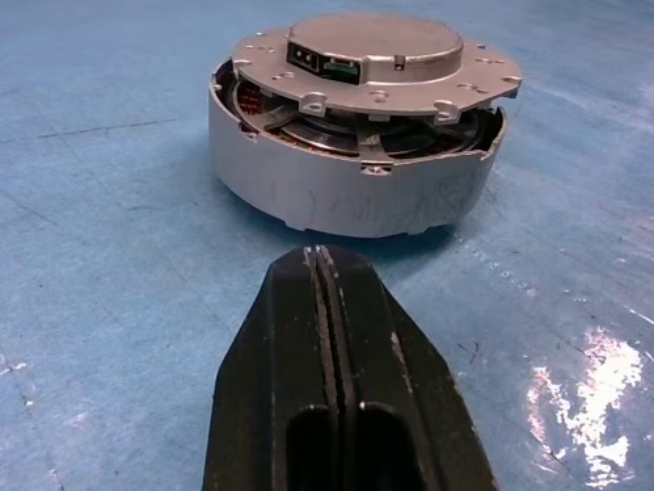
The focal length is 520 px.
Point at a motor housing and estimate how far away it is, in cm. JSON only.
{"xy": [332, 184], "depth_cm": 13.8}
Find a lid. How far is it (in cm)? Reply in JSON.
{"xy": [376, 58], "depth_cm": 14.0}
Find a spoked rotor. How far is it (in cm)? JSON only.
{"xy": [365, 138], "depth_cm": 13.8}
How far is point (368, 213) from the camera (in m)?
0.141
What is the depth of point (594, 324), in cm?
13.8
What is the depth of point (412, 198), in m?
0.141
